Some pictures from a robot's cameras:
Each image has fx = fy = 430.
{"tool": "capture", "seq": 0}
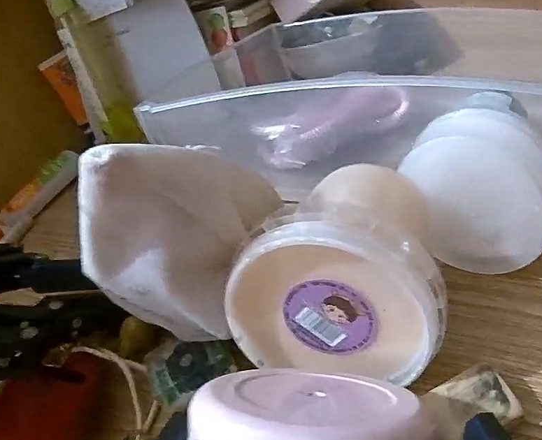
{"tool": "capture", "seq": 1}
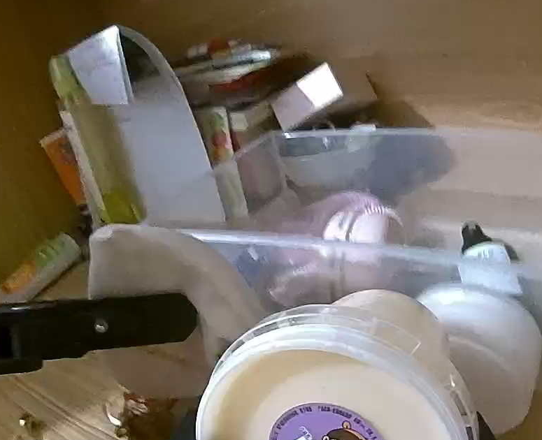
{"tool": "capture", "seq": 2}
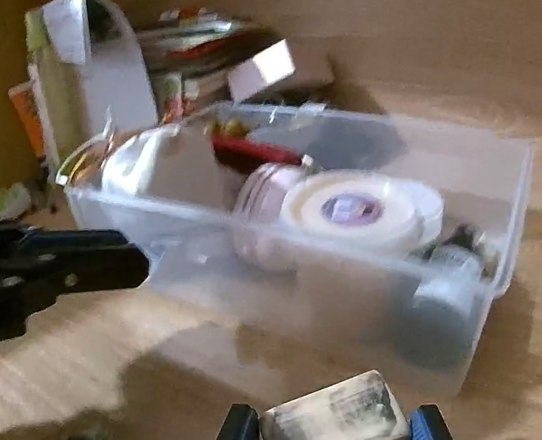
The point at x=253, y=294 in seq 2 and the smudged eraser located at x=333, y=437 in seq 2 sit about 4.7 inches from each other.
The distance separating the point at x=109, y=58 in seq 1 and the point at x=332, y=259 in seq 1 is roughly 10.9 inches.
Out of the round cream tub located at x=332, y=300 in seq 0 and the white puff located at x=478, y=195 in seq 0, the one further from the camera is the white puff.
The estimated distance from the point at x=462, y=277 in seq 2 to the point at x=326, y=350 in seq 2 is 3.6 inches.
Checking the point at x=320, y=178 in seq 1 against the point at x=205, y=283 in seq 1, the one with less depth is the point at x=205, y=283 in seq 1.
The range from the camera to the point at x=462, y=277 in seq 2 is 5.6 inches.
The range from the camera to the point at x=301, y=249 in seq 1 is 7.8 inches.
